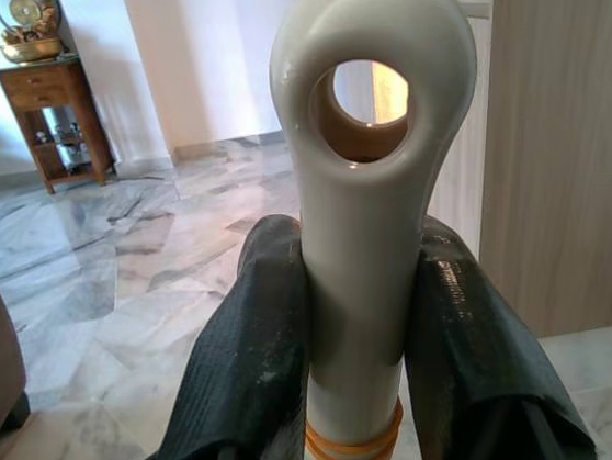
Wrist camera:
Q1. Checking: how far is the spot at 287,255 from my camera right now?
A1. I'd estimate 3.0 in.

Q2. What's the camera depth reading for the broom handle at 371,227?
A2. 2.6 in or so.

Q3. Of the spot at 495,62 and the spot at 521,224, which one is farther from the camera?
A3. The spot at 521,224 is further away.

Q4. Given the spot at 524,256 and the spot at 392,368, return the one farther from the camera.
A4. the spot at 524,256

